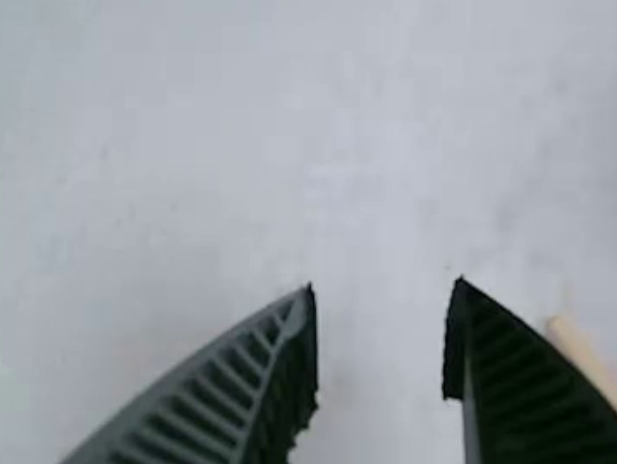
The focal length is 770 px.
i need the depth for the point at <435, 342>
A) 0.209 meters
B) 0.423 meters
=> A) 0.209 meters
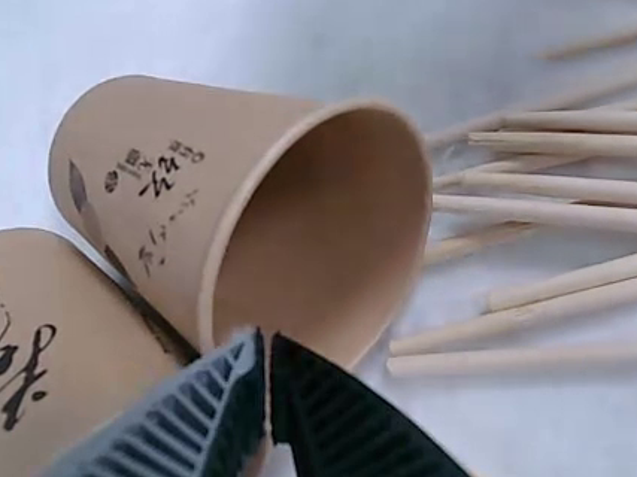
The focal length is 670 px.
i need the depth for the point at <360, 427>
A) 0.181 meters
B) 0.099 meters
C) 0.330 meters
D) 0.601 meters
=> B) 0.099 meters
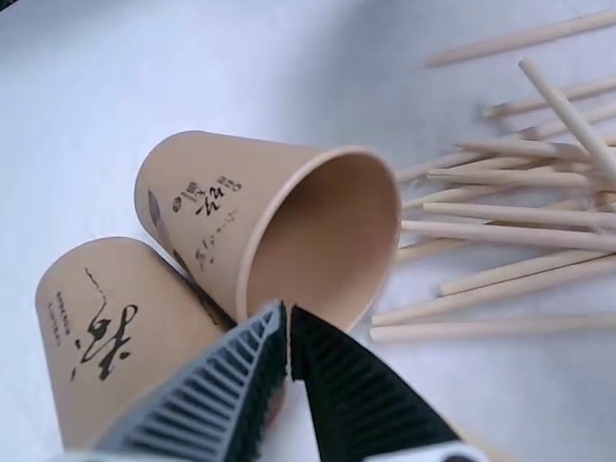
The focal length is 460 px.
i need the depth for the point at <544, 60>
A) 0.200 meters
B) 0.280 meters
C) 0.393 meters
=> A) 0.200 meters
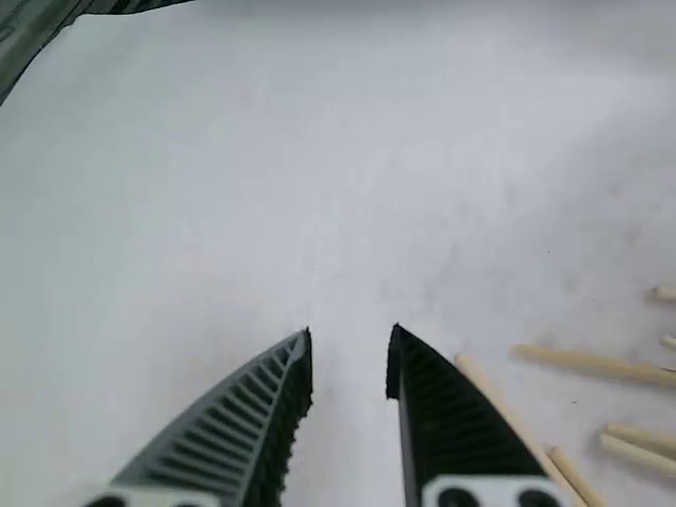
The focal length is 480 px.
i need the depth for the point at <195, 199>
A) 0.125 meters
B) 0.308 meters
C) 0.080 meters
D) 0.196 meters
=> B) 0.308 meters
